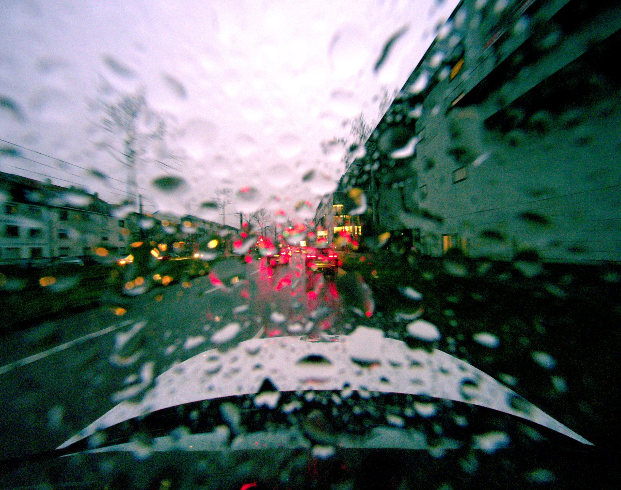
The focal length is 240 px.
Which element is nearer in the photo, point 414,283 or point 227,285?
point 414,283

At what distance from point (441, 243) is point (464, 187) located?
18.2 ft

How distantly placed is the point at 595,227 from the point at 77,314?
63.4 feet

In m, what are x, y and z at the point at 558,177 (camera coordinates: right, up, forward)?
(12.72, 3.41, 11.95)

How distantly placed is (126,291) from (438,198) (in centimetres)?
2388

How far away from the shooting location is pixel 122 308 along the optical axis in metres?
6.56

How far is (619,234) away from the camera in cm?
971

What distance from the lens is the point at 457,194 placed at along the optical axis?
64.3ft

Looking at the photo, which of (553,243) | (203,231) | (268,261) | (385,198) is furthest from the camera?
(203,231)

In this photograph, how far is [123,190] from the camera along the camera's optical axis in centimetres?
1004

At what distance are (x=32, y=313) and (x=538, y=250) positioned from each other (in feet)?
67.1

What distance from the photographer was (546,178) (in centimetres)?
1255

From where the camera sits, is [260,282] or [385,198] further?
[385,198]

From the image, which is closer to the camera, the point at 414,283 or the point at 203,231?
the point at 414,283

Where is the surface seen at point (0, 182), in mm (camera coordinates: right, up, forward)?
(-41910, 8318, 33337)

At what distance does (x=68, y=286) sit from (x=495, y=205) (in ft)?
77.1

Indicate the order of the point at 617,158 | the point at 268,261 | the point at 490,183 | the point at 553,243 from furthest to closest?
the point at 268,261, the point at 490,183, the point at 553,243, the point at 617,158

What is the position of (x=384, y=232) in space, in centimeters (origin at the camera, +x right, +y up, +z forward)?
(1392, 234, 4487)

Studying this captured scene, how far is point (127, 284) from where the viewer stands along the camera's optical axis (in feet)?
31.8

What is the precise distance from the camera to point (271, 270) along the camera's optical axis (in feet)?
68.6

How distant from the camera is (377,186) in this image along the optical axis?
8915 millimetres

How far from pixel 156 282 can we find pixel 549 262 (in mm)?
18946

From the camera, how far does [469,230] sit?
18381 millimetres
